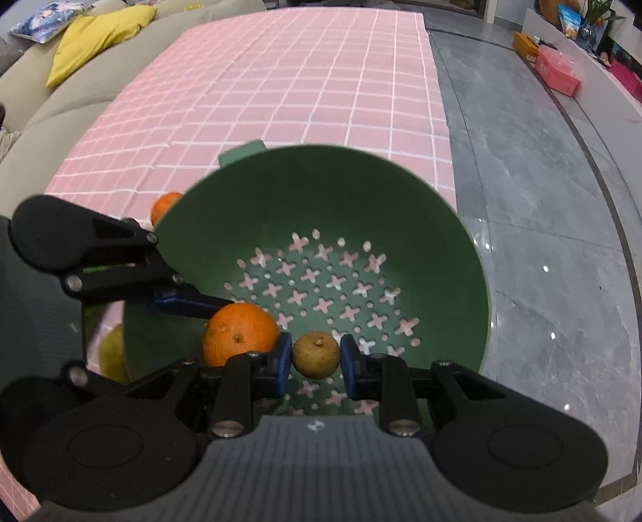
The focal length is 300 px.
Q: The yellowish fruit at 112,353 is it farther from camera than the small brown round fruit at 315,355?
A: yes
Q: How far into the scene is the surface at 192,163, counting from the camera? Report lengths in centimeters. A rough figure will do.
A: approximately 31cm
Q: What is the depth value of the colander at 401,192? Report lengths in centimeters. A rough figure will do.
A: approximately 18cm
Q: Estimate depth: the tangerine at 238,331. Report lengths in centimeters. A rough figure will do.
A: approximately 14cm
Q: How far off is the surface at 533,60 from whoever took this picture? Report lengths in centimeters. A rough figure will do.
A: approximately 113cm
